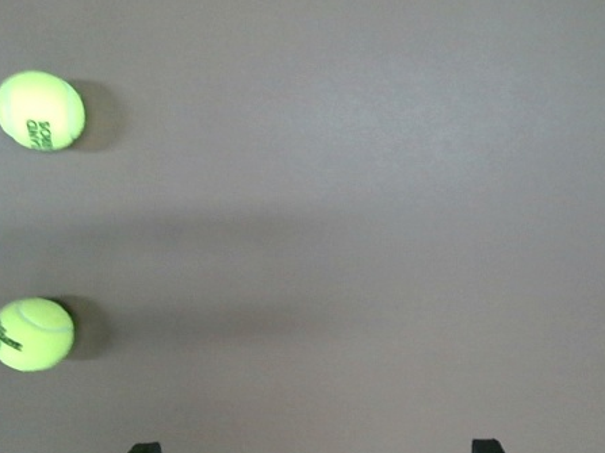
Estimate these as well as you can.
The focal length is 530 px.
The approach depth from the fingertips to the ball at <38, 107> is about 28.9 cm.
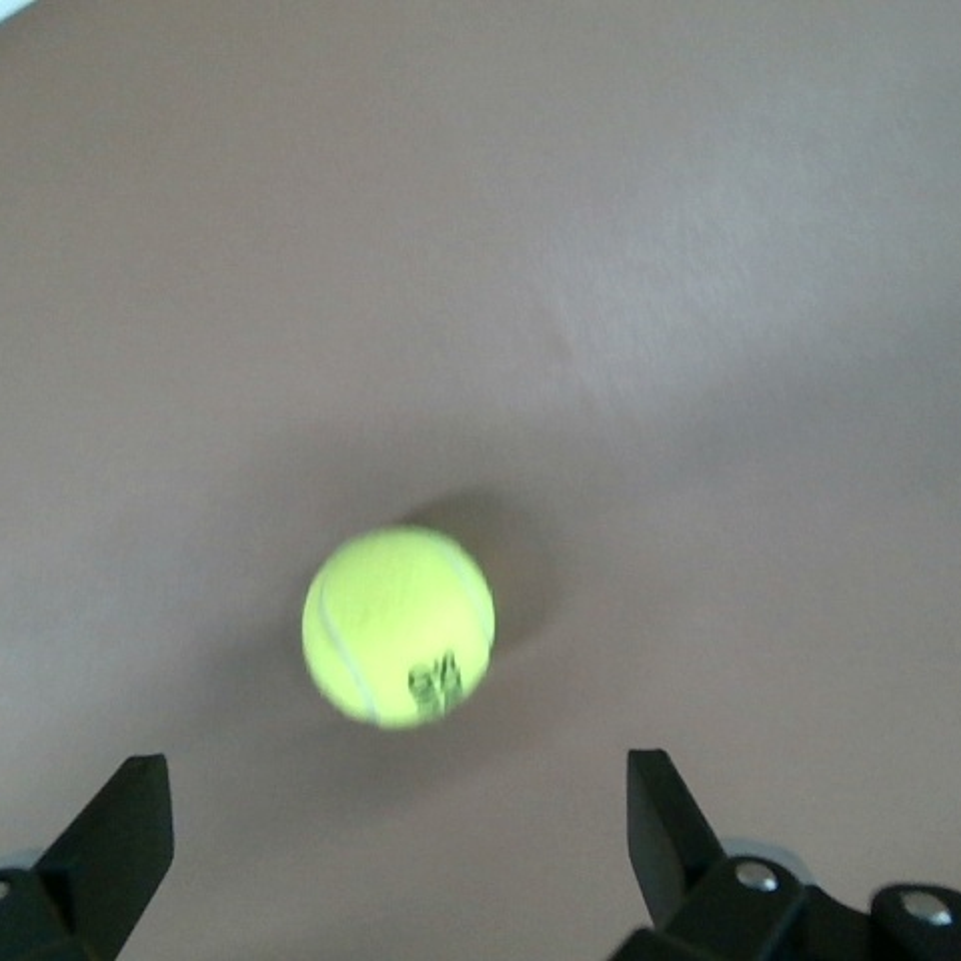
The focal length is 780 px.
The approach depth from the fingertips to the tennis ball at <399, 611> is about 8.5 cm.
